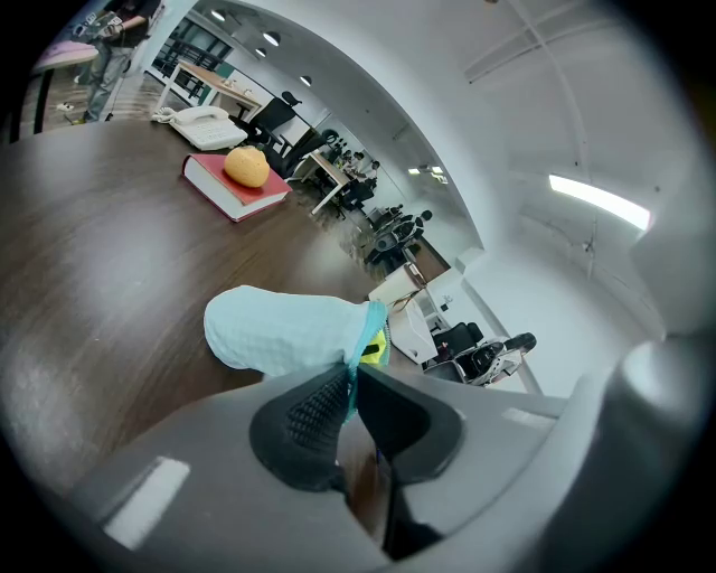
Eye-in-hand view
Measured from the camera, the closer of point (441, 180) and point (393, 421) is point (393, 421).
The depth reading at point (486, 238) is 8.8 feet.
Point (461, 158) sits 6.5 feet from the camera.
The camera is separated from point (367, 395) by 0.3 feet.
